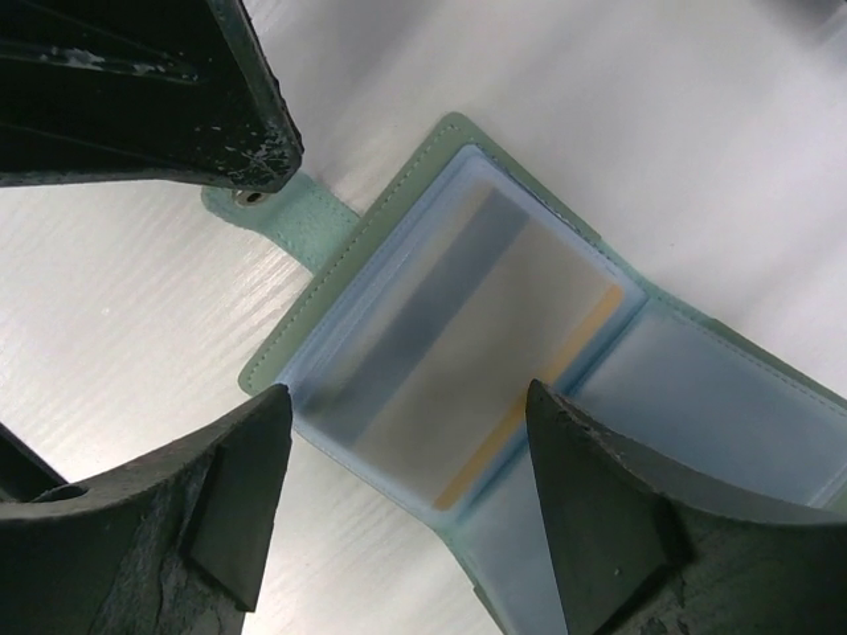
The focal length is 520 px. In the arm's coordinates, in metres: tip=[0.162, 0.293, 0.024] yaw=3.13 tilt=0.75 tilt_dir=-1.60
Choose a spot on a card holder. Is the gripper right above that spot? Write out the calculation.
Card holder: at (503, 359)
Where the gripper would land: (410, 390)
Error right in the picture: about 0.027 m
Error up in the picture: about 0.009 m
Picture right, in the arm's axes = (cos(yaw), sin(yaw)) = (cos(3.13), sin(3.13)) = (-1.000, 0.012)
Picture up, in the arm's axes = (-sin(yaw), cos(yaw)) = (-0.012, -1.000)
Move = error right * picture right + error up * picture up = 0.027 * (-1.000, 0.012) + 0.009 * (-0.012, -1.000) = (-0.027, -0.009) m
Goal = tip + move = (0.162, 0.293) + (-0.027, -0.009) = (0.135, 0.284) m
Length of the move = sqrt((-0.027)^2 + (-0.009)^2) = 0.028 m
Lined up (within 0.02 m)? 0.028 >= 0.02, so no
